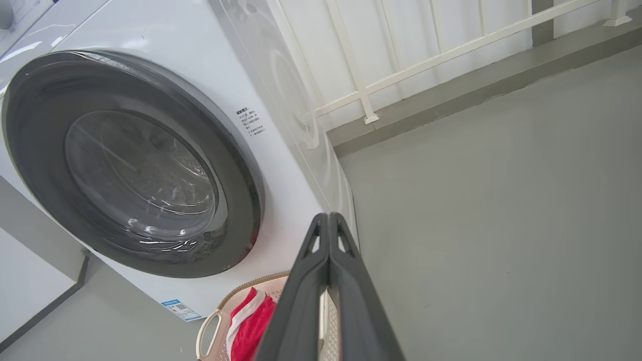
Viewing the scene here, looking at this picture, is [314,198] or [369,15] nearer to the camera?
[314,198]

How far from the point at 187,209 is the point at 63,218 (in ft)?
0.81

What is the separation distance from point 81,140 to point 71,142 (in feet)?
0.05

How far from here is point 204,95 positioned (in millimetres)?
387

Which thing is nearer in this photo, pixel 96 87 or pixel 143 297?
pixel 96 87

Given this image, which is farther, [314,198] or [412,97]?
[412,97]

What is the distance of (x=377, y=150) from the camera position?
120.4 centimetres

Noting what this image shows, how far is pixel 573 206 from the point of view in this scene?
21.37 inches

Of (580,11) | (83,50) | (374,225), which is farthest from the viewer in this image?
(580,11)

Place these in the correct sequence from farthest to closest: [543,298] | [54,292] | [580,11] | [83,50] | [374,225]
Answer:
[54,292]
[580,11]
[374,225]
[543,298]
[83,50]

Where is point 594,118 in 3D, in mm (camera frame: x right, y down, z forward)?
(867, -270, 728)

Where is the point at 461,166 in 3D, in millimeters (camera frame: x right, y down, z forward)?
(483, -124, 834)

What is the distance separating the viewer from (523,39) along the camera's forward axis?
1143mm

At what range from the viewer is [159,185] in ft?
1.80

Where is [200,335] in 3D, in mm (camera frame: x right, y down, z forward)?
(-266, 295, 540)

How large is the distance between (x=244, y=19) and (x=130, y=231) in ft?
1.70

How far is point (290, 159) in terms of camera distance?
0.44 metres

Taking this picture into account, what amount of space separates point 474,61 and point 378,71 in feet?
1.62

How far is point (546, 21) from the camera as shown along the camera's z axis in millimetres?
1064

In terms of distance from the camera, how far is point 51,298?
141.7 centimetres

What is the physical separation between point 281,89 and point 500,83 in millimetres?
1073

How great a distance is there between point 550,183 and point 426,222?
1.071 feet

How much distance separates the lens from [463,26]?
1.11 metres
